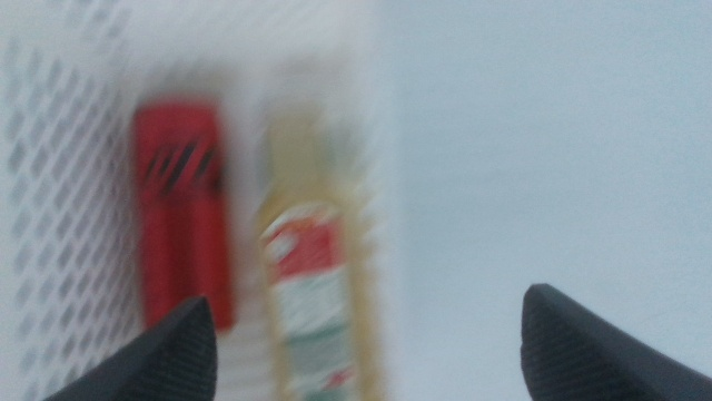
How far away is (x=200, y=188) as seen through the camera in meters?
0.280

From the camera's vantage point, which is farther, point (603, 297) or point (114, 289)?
point (603, 297)

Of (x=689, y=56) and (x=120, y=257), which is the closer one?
(x=120, y=257)

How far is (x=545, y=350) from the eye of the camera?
0.107 meters

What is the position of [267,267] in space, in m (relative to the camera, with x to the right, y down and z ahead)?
(-0.047, 0.036, 0.271)

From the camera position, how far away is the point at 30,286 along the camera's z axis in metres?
0.234

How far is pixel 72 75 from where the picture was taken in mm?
273

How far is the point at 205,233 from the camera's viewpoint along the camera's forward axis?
10.98 inches

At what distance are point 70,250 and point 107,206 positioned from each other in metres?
0.038

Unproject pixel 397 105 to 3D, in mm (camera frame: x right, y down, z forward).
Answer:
(30, -68, 358)

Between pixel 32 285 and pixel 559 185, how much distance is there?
0.316m

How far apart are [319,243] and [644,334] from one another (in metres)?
0.232

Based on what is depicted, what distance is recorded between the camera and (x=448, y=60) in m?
0.360

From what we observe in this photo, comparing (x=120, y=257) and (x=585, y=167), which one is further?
(x=585, y=167)

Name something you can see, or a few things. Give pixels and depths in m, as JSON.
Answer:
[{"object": "red can", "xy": [180, 212], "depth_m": 0.276}]

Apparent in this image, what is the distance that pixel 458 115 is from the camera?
356 millimetres

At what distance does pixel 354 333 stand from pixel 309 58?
0.173m

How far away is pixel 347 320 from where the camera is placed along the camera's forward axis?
0.271 metres
